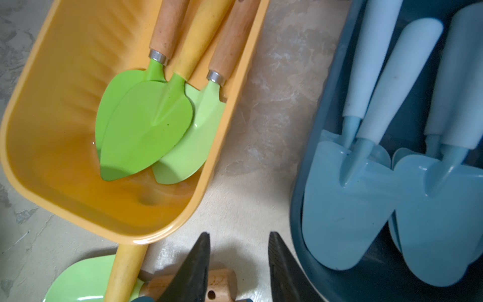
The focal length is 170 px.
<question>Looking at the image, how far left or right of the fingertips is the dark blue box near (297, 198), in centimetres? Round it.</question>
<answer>Should be 3 cm right.</answer>
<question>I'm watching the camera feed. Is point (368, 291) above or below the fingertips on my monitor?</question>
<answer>Point (368, 291) appears below the fingertips in the image.</answer>
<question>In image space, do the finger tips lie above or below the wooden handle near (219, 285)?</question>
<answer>In the 2D image, the finger tips are above the wooden handle near (219, 285).</answer>
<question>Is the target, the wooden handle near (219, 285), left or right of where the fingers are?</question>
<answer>Easy: left.</answer>
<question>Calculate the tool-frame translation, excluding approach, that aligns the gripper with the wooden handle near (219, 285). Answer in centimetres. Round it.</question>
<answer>Go 2 cm left and 6 cm down.</answer>
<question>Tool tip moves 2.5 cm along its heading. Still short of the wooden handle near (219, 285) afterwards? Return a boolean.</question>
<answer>False</answer>
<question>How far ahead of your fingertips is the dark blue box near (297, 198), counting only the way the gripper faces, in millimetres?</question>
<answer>16 mm along the approach axis.</answer>
